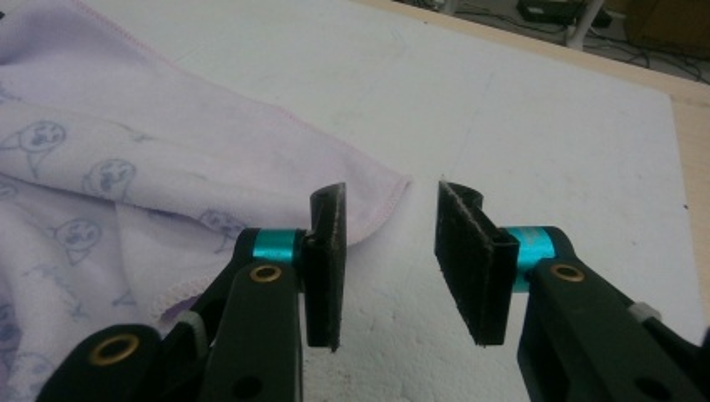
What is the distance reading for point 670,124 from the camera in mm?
246

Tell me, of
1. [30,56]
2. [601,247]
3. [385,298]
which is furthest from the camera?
[30,56]

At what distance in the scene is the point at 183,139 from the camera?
0.661ft

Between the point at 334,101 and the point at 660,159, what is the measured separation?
0.675ft

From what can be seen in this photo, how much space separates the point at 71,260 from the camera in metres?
0.141

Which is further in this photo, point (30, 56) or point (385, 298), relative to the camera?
point (30, 56)

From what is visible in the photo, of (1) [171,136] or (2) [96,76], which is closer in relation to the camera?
(1) [171,136]

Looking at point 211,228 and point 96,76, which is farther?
point 96,76

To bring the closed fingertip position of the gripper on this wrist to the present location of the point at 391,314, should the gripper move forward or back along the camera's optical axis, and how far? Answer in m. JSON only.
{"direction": "forward", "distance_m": 0.036}

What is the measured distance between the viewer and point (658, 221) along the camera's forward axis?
0.624 ft

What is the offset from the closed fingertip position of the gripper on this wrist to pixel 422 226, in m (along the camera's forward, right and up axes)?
(0.065, 0.024, -0.006)

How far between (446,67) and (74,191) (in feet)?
0.799

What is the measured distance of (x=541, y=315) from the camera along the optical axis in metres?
0.066

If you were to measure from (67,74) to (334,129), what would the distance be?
170 millimetres

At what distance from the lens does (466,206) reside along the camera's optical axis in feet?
0.287

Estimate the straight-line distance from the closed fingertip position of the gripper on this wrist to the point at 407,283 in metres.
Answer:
0.056

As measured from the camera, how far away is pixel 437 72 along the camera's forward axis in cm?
26.7

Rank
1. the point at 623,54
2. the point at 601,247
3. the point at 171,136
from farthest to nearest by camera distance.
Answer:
the point at 623,54 → the point at 171,136 → the point at 601,247

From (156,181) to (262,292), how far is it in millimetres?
120

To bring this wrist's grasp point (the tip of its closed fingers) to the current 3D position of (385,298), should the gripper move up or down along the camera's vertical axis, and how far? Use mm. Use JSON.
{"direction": "down", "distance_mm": 35}

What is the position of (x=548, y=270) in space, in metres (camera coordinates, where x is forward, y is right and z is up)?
(0.069, 0.037, -0.013)

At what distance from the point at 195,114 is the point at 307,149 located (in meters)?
0.075

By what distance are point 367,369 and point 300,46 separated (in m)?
0.235

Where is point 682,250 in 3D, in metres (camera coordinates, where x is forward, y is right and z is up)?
(0.179, 0.163, -0.025)

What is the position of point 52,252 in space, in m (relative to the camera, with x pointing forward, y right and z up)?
(0.140, -0.117, -0.020)

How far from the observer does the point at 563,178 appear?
0.206 metres

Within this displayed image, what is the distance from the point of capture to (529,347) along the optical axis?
0.237 ft
